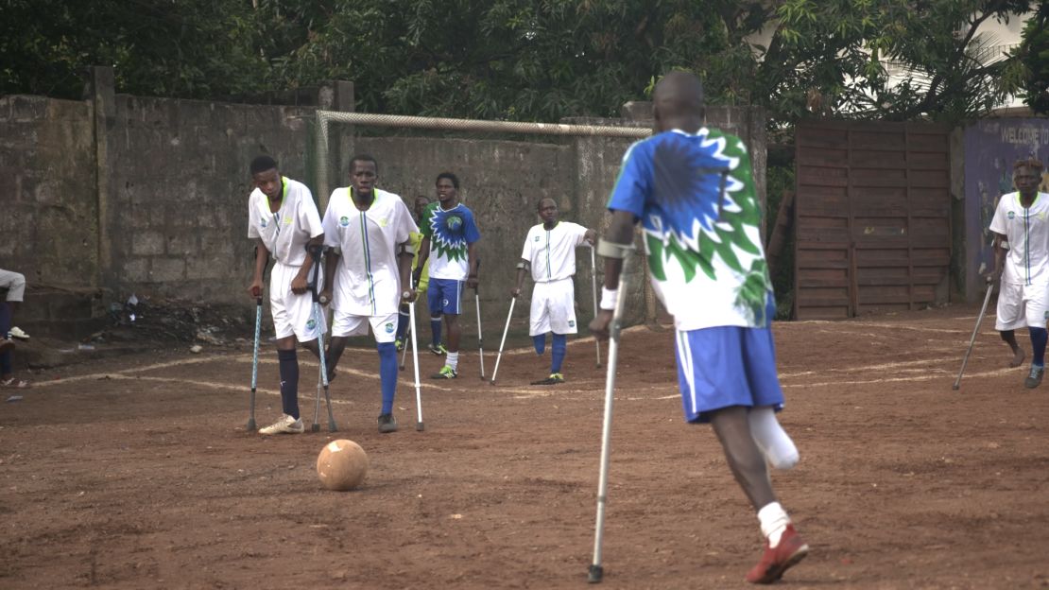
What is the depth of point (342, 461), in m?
7.543
